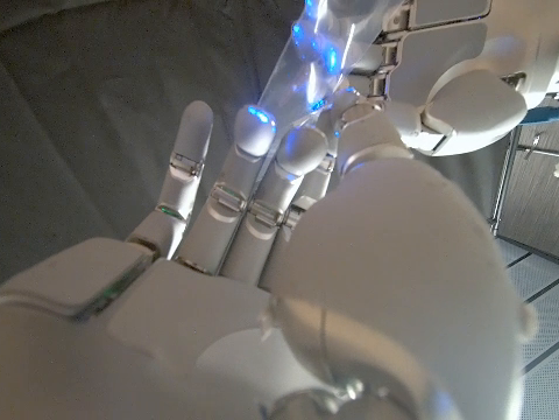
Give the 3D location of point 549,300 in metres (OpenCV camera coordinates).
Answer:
(1.305, 0.410, 1.370)

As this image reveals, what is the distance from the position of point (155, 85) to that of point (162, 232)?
1.387 ft

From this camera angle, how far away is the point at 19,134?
37.1cm

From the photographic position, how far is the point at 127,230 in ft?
1.63

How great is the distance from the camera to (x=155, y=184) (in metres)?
0.49

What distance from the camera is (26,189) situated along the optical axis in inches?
15.75

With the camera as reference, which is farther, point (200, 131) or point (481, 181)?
point (481, 181)

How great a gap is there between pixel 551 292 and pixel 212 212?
1907 millimetres

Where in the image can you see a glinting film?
(305, 58)

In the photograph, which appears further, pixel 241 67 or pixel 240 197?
pixel 241 67

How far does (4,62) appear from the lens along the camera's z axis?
0.34 m

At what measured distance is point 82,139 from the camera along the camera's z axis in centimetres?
40.9

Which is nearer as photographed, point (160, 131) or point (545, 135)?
point (160, 131)

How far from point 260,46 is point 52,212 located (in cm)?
47.3

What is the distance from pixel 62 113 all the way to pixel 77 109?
2.3 centimetres

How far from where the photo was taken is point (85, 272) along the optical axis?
0.06 meters

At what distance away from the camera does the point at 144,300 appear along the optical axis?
0.06 metres

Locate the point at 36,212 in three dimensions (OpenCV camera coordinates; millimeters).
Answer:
(-427, 5, 419)
